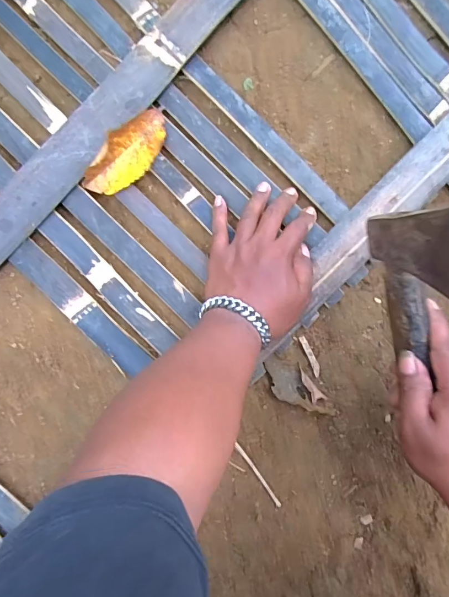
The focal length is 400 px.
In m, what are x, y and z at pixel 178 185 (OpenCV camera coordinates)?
(-0.049, -0.123, 0.437)

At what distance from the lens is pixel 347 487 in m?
0.444

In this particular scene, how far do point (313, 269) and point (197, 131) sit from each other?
198 millimetres

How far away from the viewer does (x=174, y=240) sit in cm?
43.6

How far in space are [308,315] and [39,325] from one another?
299 millimetres

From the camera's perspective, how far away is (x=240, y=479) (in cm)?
45.3

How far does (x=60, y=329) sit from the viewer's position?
45.5 centimetres

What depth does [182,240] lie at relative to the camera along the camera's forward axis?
1.435 ft

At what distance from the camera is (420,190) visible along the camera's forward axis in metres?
0.419

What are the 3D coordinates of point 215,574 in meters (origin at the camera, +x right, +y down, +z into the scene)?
(-0.010, 0.316, 0.448)

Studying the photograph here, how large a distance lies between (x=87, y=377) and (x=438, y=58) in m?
0.520

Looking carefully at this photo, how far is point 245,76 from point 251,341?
11.93 inches

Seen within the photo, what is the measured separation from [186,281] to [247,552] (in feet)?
1.038

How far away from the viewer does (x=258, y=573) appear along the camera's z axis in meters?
0.446

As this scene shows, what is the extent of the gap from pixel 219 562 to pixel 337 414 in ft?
0.713

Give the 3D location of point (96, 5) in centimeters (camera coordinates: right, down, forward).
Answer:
(-13.9, -31.8, 44.6)

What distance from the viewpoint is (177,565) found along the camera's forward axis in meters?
0.167

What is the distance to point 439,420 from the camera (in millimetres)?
311
